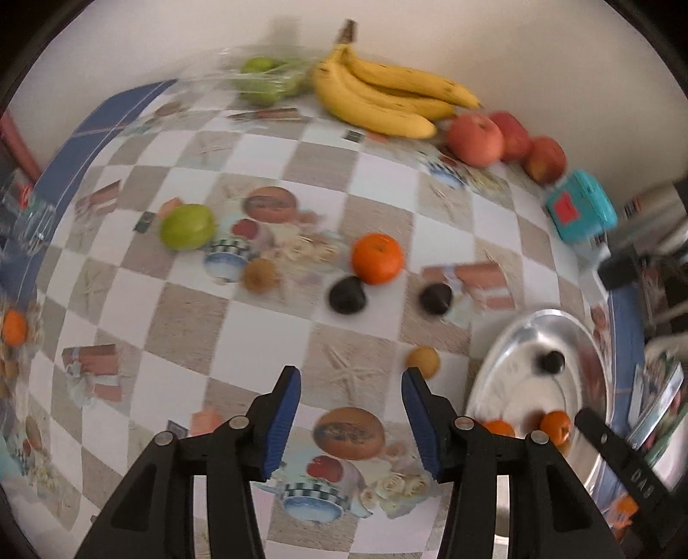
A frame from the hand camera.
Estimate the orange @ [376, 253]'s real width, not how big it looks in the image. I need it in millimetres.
Approximately 39 millimeters.
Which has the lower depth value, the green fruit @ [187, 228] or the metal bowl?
The green fruit.
